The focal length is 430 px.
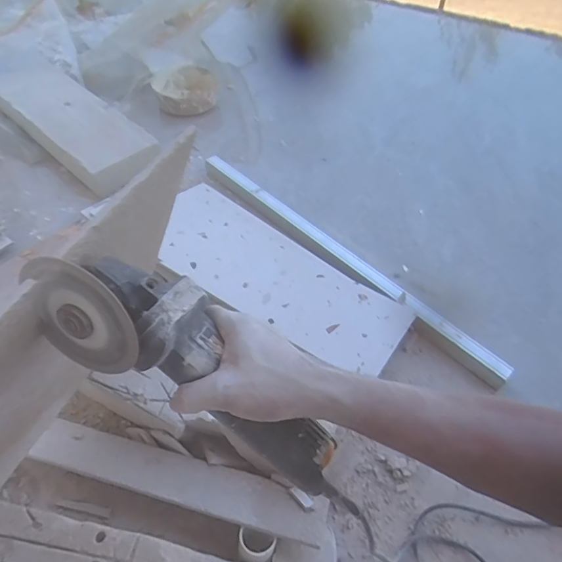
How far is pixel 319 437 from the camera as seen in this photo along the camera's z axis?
1.210ft

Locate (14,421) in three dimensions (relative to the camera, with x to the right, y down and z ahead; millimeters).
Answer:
(-266, 140, 425)

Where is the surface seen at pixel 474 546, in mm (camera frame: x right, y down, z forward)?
(262, 360, 579)

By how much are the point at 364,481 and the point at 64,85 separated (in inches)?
51.64

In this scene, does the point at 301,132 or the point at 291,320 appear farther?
the point at 301,132

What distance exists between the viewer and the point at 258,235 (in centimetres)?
91.8

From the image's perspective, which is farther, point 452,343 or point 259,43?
point 259,43

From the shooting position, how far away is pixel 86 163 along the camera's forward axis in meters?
1.050

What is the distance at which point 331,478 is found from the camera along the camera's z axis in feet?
2.093

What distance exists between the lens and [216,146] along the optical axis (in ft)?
4.096

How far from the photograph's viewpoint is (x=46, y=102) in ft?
3.913

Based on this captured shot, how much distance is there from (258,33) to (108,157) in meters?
1.136

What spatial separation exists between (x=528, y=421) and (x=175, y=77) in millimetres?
1457

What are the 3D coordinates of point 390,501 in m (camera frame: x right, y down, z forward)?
(0.158, 0.319, 0.618)

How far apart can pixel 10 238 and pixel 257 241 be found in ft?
1.806

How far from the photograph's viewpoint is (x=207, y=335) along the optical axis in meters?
0.350

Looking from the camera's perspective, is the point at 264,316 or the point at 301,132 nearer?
the point at 264,316

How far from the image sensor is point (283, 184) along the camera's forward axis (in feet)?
3.625

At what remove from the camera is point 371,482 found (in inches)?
24.85

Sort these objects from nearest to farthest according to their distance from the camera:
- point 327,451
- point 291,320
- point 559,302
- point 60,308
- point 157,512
point 60,308 → point 327,451 → point 157,512 → point 291,320 → point 559,302

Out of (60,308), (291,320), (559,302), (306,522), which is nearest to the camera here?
(60,308)

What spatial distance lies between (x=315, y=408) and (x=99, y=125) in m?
1.090

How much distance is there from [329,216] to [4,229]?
74.1cm
